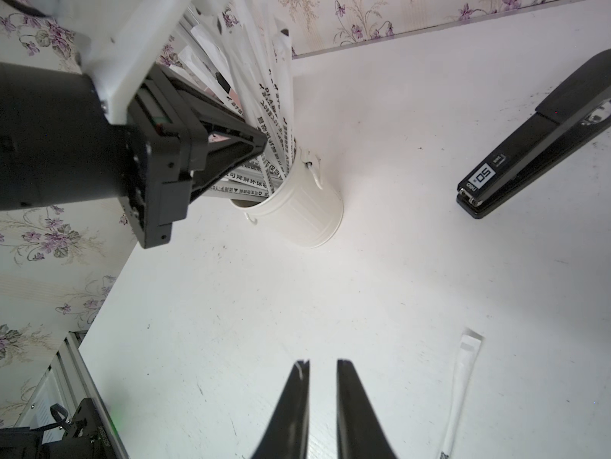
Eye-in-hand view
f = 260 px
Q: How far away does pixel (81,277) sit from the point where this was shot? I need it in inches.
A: It's 24.3 in away.
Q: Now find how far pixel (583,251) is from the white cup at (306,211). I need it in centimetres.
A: I get 24.2 cm.
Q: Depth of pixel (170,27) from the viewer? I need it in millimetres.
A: Around 106 mm.
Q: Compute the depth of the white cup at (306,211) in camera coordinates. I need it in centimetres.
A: About 27.3 cm from the camera.
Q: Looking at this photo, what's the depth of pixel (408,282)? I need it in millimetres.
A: The depth is 265 mm.
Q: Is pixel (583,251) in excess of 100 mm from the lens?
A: Yes.
